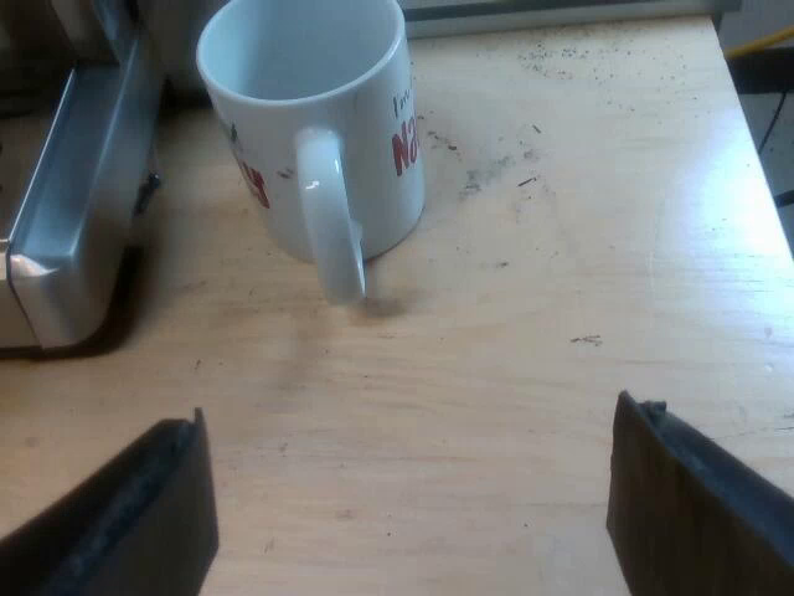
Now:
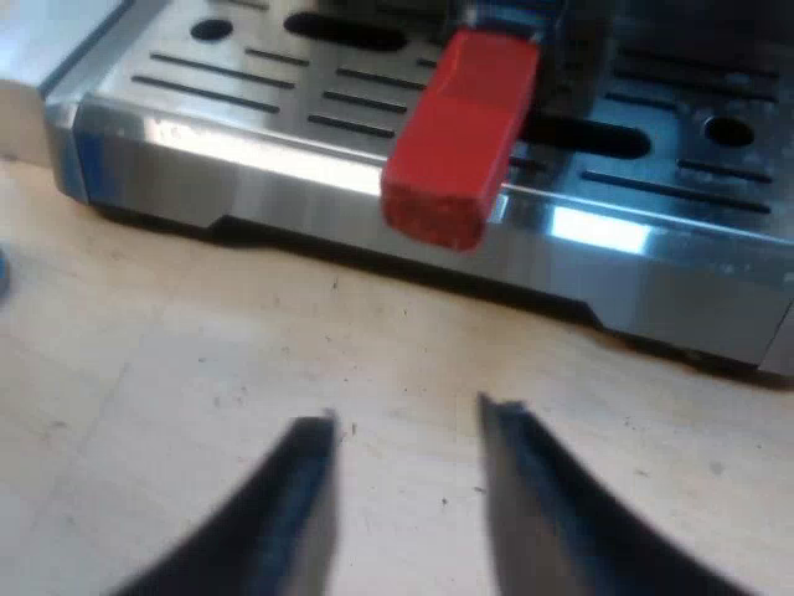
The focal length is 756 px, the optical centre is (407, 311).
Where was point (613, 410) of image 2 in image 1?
out of view
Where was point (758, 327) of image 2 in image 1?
[14, 317]
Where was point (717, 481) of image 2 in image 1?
[32, 452]
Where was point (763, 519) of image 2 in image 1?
[63, 471]
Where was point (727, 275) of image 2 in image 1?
out of view
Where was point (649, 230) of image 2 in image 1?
out of view
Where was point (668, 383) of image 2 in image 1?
[7, 380]
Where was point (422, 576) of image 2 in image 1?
out of view
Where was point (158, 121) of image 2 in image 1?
out of view
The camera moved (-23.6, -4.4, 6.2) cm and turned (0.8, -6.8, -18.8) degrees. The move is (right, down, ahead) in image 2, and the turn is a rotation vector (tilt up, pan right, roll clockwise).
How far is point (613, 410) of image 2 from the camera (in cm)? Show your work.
Match in image 1: out of view, so can't triangulate
Depth: about 28.5 cm
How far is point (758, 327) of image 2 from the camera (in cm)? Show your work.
Match in image 1: (14, 317)
Lens distortion: small
With the camera's turn undone = (14, 317) rotated by (-0.8, 6.8, 18.8) degrees = (137, 221)
Shift in x = 137 - 758 = -621 px
Pixels from centre = 137 - 407 = -270 px
Depth = (focal length * move right - pixels from centre * move ahead) / shift = (756 * (-23.6) - (-270) * 6.2) / (-621) = (-17841.6 - (-1674)) / (-621) = -16167.6 / (-621) = 26.0 cm
